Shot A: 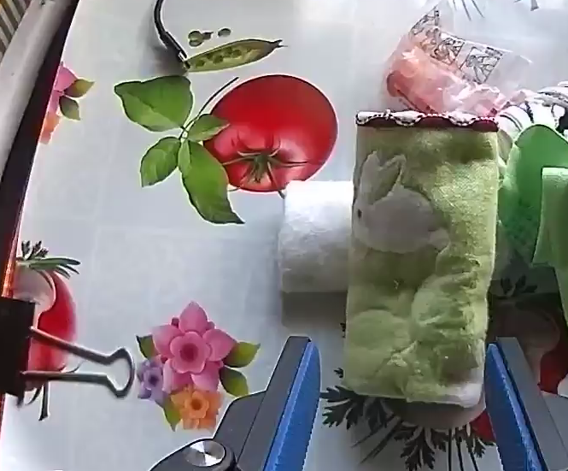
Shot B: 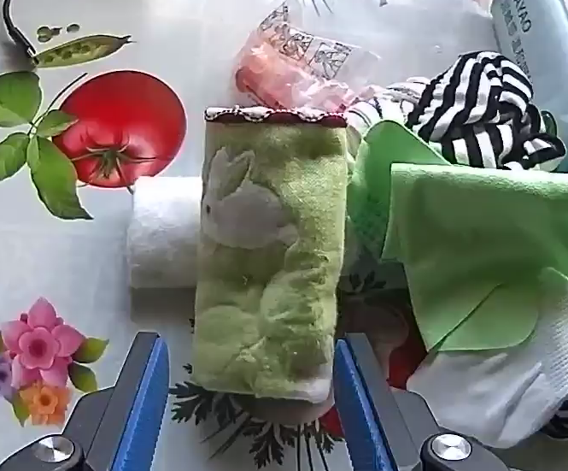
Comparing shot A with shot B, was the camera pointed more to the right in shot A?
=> no
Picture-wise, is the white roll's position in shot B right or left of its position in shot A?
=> left
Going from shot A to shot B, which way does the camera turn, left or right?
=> right
